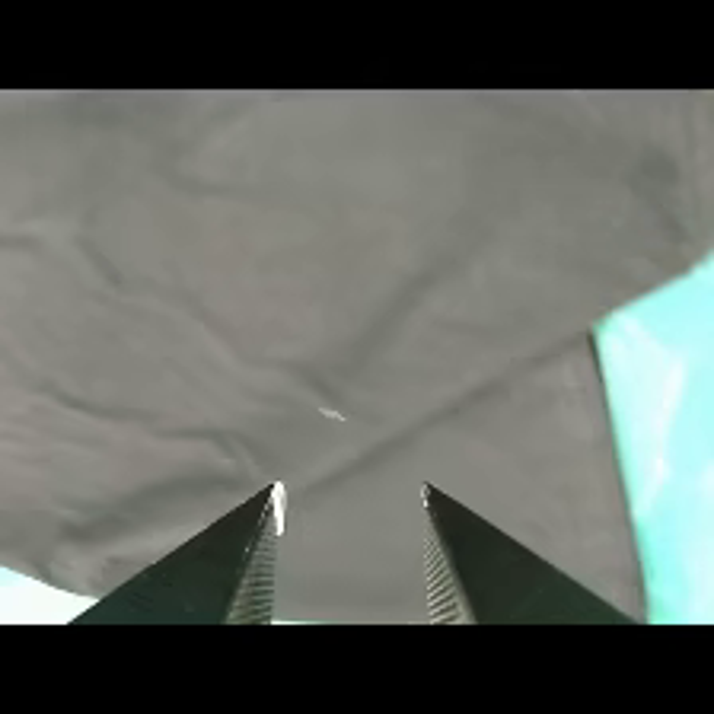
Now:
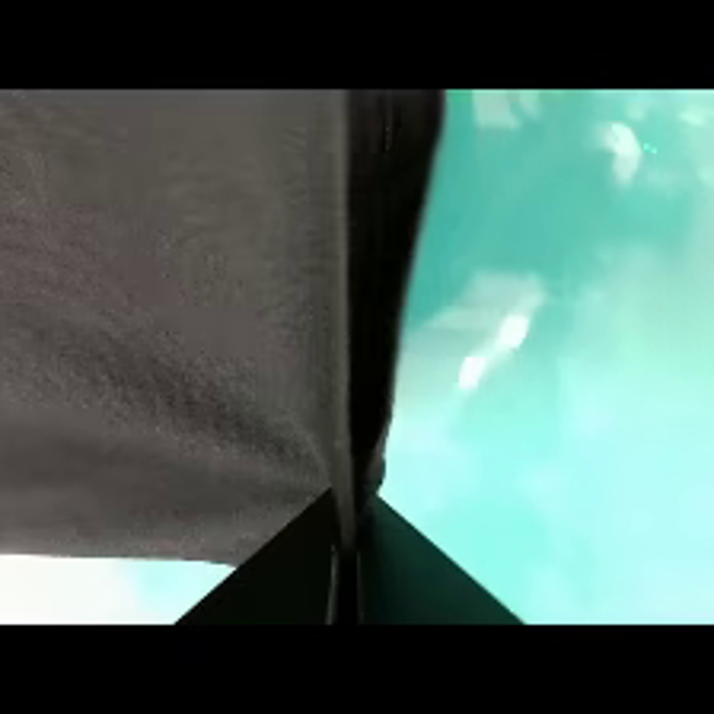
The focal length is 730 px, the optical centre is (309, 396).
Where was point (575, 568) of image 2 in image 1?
out of view
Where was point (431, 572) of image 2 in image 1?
on the gripper
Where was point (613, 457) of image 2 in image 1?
out of view
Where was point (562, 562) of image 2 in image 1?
out of view
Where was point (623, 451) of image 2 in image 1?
out of view
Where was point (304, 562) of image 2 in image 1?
on the gripper
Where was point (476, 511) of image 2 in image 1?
out of view
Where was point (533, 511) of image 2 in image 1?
out of view
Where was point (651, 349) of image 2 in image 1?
out of view
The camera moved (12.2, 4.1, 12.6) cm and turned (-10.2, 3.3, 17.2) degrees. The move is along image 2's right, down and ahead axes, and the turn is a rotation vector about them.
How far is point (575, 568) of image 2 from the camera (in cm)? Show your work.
Same point in image 1: out of view, so can't triangulate
Depth by eye: about 28.6 cm
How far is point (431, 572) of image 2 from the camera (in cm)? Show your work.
Same point in image 1: it moves with the camera, so can't triangulate
Depth by eye: about 12.2 cm
